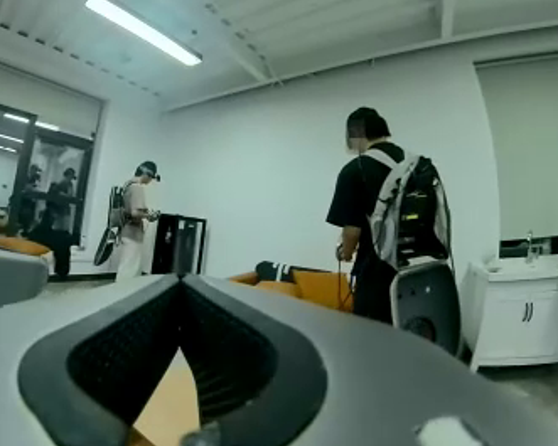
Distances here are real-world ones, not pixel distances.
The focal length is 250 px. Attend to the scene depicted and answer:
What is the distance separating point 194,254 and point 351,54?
2.754m

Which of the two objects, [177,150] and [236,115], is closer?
[236,115]

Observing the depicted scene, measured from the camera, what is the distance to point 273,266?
271.7cm

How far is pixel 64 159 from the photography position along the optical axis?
2.314 meters

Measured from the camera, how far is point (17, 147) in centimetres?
177.1

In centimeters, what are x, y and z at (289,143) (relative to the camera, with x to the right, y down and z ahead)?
(13.1, -81.0, 264.0)

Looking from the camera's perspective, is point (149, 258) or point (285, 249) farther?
point (149, 258)

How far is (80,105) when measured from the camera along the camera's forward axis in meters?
2.307

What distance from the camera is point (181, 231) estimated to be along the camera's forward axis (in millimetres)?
2866

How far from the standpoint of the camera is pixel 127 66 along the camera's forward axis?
7.468 feet

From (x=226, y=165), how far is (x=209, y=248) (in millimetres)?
1025

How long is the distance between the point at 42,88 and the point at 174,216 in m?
2.354

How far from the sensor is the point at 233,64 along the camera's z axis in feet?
8.120

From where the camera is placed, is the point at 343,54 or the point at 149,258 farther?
the point at 149,258

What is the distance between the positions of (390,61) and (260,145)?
5.169 ft

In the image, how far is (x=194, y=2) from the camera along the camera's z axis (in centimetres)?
142.2

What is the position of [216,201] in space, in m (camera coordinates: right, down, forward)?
(-0.733, -0.248, 3.016)

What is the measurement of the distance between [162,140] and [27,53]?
7.447ft

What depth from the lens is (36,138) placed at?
1936mm

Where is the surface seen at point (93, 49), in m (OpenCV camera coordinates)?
(-1.962, -1.889, 1.829)

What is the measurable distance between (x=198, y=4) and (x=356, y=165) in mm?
1726
